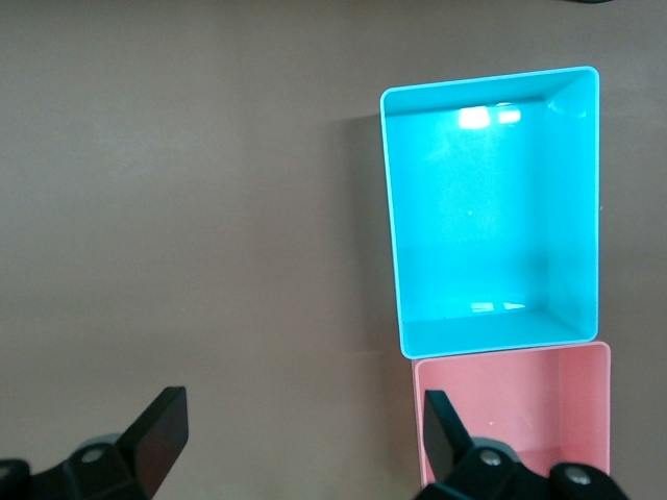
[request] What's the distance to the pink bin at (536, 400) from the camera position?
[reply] 61.3 centimetres
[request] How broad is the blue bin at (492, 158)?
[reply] 25.2 centimetres
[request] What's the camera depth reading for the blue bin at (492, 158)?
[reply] 55.5 centimetres
